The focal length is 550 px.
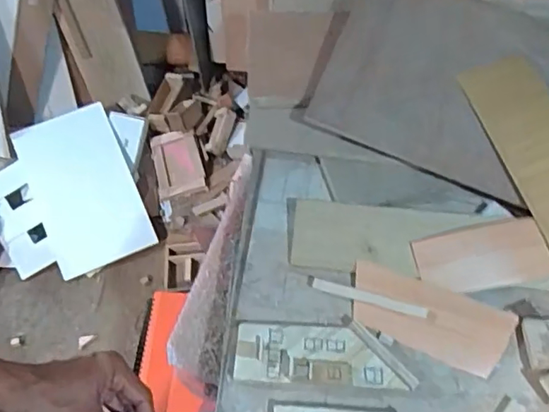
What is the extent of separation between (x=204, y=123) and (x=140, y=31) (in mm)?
516

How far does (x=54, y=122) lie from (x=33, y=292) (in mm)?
492

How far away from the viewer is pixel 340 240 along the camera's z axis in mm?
691

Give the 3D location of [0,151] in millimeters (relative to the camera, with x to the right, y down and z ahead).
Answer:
(-850, -170, 1709)

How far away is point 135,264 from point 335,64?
94.5cm

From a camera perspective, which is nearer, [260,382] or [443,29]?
[260,382]

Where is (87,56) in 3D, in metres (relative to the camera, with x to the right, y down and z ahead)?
(-0.564, -0.451, 1.666)

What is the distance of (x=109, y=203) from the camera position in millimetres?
1541

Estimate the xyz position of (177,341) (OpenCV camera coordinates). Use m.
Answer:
(-0.131, 0.183, 0.744)

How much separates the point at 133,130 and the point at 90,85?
229 millimetres

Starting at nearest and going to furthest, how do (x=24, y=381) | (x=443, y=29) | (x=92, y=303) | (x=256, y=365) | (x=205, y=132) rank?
(x=24, y=381) → (x=256, y=365) → (x=443, y=29) → (x=92, y=303) → (x=205, y=132)

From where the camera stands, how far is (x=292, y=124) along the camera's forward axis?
29.81 inches

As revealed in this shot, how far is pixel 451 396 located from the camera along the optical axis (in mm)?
624

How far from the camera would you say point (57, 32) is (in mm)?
1608

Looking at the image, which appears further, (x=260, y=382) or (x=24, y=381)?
(x=260, y=382)

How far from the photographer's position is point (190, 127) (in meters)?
1.640

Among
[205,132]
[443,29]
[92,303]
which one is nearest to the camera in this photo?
[443,29]

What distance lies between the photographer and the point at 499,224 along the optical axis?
677mm

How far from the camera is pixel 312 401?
0.616 meters

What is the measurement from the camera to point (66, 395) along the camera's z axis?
432mm

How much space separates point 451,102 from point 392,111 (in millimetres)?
75

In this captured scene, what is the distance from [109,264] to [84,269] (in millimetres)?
69

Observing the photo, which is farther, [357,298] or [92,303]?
[92,303]
